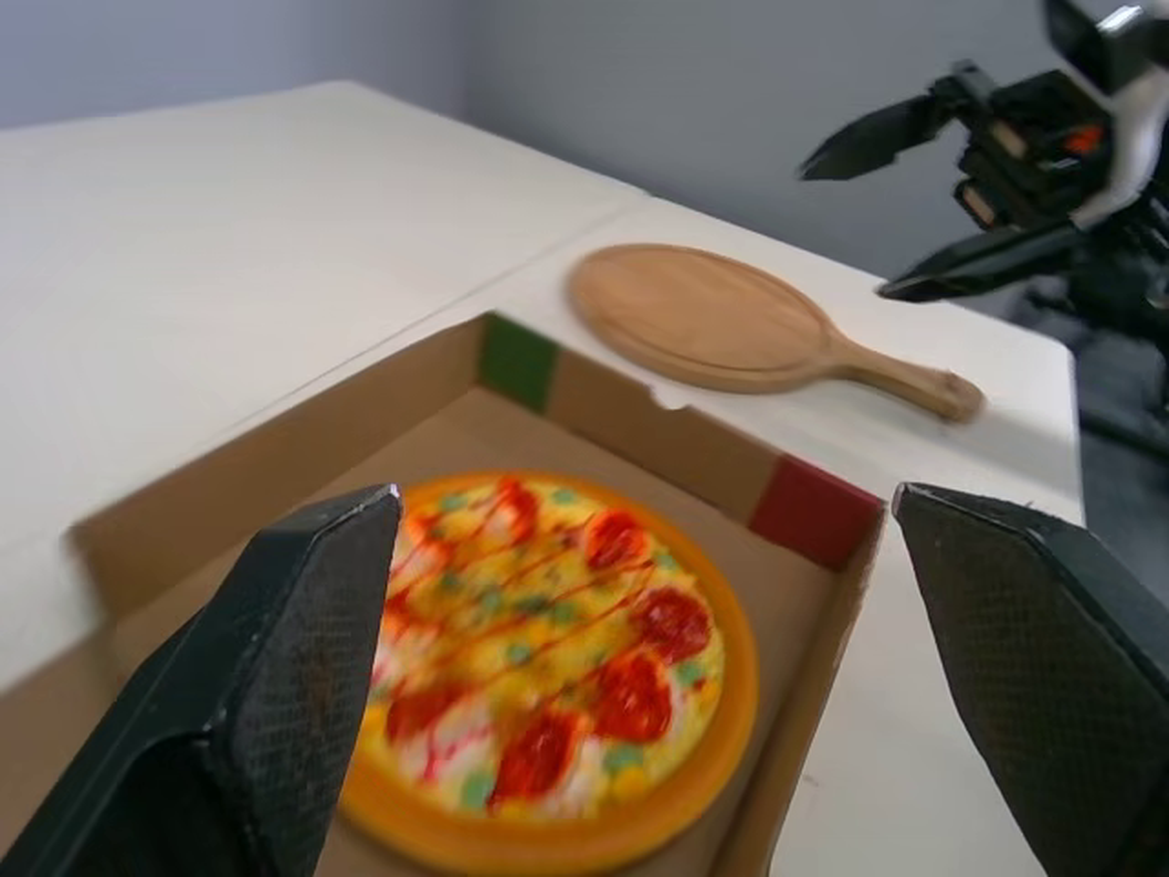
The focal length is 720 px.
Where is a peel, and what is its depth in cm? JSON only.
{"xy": [715, 322], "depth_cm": 49.1}
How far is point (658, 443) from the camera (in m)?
0.33
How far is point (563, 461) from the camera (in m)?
0.35
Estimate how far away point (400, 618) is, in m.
0.24
